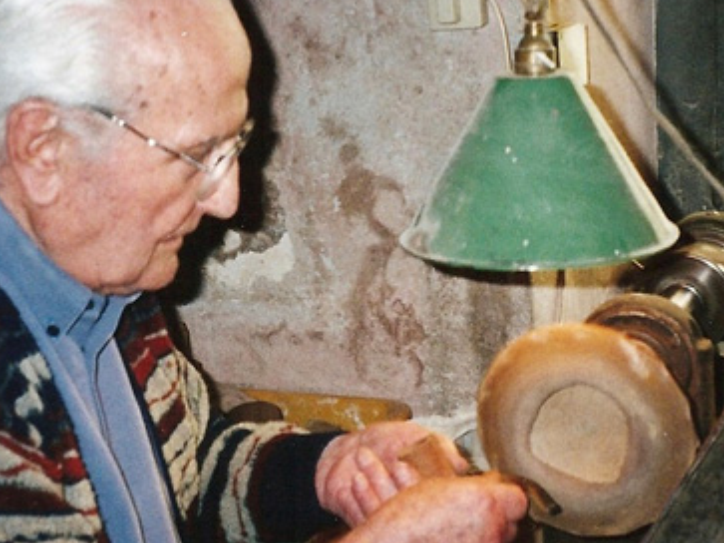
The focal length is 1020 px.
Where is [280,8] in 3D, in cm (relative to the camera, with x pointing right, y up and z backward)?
(-20, 65, -254)

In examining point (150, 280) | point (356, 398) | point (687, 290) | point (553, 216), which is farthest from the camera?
point (356, 398)

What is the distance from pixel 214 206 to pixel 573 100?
58 cm

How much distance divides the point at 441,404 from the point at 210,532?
0.88 m

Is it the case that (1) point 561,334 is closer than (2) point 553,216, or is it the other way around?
(2) point 553,216

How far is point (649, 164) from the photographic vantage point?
9.11 ft

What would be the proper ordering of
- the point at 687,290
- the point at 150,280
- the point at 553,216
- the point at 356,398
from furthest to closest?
1. the point at 356,398
2. the point at 687,290
3. the point at 150,280
4. the point at 553,216

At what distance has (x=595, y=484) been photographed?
6.00 ft

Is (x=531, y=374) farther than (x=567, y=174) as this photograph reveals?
Yes

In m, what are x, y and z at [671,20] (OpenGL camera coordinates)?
(0.84, 0.68, -2.74)

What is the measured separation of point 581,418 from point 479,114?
78 centimetres

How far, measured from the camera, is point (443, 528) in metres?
1.50

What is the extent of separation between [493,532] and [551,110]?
65 centimetres

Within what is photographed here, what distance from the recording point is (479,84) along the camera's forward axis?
2362mm

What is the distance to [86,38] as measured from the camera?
134 centimetres

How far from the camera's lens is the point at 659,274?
2.24 m

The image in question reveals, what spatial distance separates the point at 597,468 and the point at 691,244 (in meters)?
0.69

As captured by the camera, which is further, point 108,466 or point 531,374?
point 531,374

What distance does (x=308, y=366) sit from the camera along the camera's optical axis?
2.81m

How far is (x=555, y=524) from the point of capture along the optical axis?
1.86 meters

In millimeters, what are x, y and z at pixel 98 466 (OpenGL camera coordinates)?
(-378, -280, -1475)

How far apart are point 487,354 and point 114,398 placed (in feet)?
3.77

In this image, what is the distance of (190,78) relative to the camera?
1.42m
